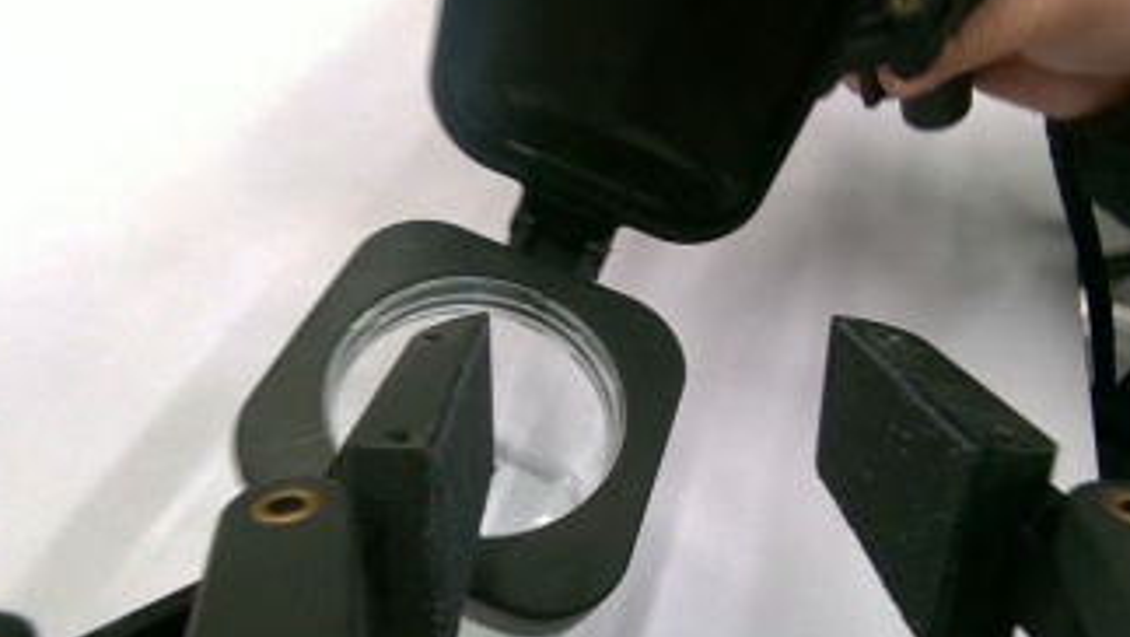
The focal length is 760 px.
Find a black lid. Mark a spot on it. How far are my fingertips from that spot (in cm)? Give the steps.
Where the fingertips would meet: at (653, 407), depth ≈ 11.2 cm
Black lid: at (631, 57), depth ≈ 14.2 cm
Forward = object depth - fingertip depth = 14.2 - 11.2 = 3.0 cm
Right of the fingertips ≈ -0.1 cm
Down from the fingertips ≈ -6.4 cm
Distance = √(forward² + right² + down²) = √(3.0² + (-0.1)² + (-6.4)²) = 7.1 cm
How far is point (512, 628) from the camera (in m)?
0.13
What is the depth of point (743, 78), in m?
0.14
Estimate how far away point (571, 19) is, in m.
0.14
